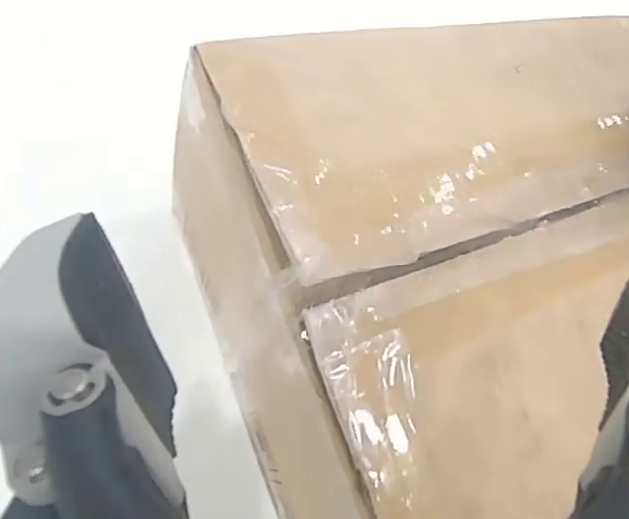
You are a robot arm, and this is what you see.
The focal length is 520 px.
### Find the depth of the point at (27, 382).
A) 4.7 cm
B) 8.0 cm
B

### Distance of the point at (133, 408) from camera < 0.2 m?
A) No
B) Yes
B

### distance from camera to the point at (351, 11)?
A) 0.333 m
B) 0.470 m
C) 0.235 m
B

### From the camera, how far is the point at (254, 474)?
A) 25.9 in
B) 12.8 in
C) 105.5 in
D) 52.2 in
B

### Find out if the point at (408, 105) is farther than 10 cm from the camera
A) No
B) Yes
B

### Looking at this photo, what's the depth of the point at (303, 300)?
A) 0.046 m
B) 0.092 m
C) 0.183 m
C

